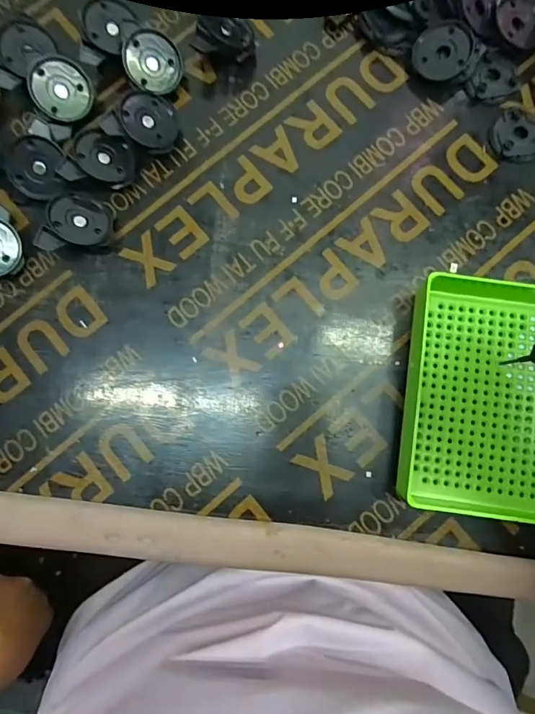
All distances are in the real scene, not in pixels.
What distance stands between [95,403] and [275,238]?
0.176 meters

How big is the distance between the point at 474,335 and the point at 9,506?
1.092 ft

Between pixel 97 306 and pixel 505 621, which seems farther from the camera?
pixel 505 621

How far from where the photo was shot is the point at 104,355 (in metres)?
0.325

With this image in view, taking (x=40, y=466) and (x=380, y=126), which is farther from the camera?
(x=380, y=126)

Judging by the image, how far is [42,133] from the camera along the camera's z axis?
32.5cm

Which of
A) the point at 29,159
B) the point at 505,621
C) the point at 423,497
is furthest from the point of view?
the point at 505,621

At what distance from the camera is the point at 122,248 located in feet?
1.094

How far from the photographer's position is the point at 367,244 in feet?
1.092

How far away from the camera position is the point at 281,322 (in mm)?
325

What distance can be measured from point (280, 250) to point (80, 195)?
0.499ft

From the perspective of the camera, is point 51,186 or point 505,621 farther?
point 505,621

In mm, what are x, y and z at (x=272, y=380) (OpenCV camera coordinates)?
(4, 17, 319)

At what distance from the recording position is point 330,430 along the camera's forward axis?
1.028 feet

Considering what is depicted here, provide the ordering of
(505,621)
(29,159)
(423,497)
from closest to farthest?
1. (423,497)
2. (29,159)
3. (505,621)

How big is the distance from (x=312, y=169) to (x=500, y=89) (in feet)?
0.512

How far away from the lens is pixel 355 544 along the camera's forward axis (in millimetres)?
293

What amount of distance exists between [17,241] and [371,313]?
262 mm

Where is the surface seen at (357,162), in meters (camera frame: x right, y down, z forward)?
(0.068, -0.148, 0.342)

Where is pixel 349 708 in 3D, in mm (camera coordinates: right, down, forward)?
(36, 155, 198)

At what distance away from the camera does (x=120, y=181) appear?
33.1cm

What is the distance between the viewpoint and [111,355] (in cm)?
32.4

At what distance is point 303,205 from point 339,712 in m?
0.303
